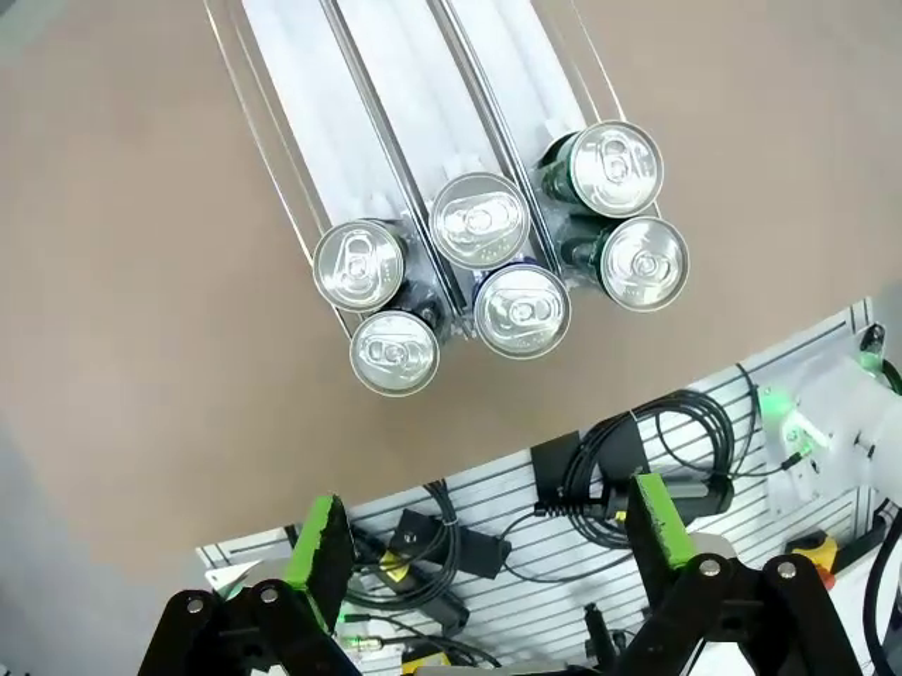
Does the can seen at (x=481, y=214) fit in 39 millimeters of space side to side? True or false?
false
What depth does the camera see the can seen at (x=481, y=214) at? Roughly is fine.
The picture puts the can seen at (x=481, y=214) at a depth of 253 millimeters.
